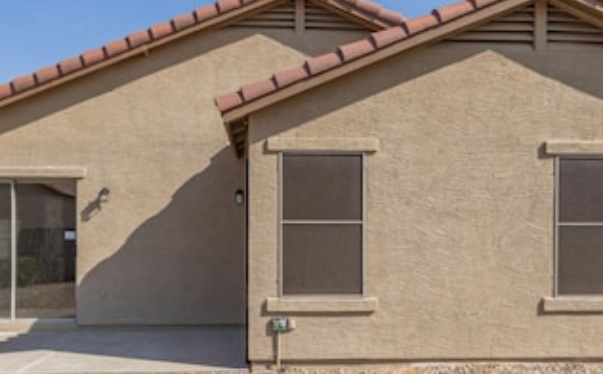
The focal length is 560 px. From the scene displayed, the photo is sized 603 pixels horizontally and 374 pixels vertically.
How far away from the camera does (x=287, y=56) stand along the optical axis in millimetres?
10076

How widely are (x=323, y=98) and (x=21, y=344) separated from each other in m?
5.89

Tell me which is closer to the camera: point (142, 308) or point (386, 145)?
point (386, 145)

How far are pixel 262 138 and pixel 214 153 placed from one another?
2886 millimetres

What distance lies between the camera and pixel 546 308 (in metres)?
7.11

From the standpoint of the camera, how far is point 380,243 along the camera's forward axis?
711 centimetres

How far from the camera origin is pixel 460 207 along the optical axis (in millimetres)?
7134

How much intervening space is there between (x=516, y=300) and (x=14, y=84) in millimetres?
8420

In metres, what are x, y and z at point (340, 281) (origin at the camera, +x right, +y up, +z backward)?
(0.50, -1.19, -7.14)

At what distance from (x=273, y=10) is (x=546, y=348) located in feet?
23.0

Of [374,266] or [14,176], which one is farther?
[14,176]

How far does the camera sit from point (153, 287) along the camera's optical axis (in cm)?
965

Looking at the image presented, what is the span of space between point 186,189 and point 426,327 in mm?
4729

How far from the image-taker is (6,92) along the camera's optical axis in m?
9.36

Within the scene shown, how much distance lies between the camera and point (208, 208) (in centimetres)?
972

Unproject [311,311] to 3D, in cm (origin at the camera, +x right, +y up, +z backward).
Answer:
(14, -156, -707)

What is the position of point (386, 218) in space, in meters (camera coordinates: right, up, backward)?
(1.08, -0.39, -7.11)

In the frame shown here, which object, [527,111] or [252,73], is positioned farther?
[252,73]

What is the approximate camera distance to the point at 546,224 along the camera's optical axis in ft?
23.6

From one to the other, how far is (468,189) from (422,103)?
1.24 m

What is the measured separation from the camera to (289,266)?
23.5ft
